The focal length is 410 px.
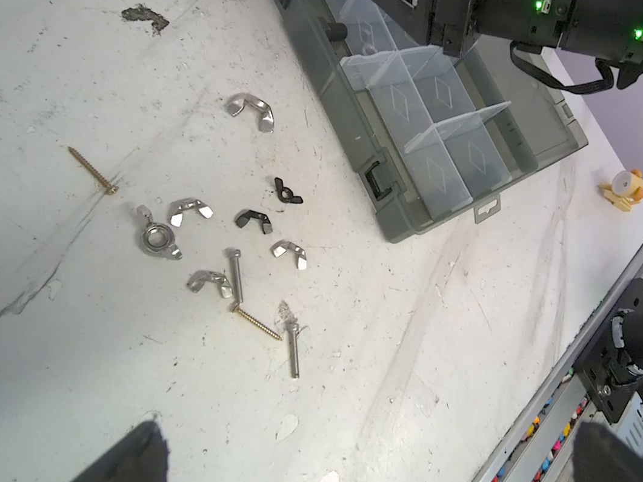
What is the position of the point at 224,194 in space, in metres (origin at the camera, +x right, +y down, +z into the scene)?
(-0.070, -0.034, 0.319)

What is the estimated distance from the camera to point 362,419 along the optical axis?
0.311 m

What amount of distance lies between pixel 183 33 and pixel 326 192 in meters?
0.168

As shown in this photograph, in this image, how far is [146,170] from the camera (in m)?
0.303

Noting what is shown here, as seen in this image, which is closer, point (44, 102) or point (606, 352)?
point (44, 102)

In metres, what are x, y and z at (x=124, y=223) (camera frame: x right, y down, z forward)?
(-0.126, -0.012, 0.288)

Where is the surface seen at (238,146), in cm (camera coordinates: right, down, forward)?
(-6.4, -7.2, 33.5)

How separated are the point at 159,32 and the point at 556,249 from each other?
0.456 meters

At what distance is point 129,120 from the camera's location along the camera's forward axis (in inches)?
12.14

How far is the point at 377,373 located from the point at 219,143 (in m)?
0.209

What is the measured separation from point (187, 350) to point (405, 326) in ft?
0.558

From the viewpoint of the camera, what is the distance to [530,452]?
364mm

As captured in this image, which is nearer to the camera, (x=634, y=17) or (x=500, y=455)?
(x=634, y=17)

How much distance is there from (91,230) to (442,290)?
277mm

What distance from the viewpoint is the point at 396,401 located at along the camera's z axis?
32.6 centimetres

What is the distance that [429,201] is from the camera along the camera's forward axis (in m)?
0.383

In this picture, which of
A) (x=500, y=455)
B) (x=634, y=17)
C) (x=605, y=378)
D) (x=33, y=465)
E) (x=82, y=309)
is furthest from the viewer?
(x=605, y=378)

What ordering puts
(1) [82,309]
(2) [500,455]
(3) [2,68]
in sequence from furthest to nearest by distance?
(2) [500,455] > (3) [2,68] > (1) [82,309]

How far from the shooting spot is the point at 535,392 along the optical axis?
384mm

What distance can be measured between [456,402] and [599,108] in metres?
0.571

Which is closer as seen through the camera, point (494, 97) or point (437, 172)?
point (437, 172)

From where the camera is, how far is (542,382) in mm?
390

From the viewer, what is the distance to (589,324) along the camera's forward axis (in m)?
0.443
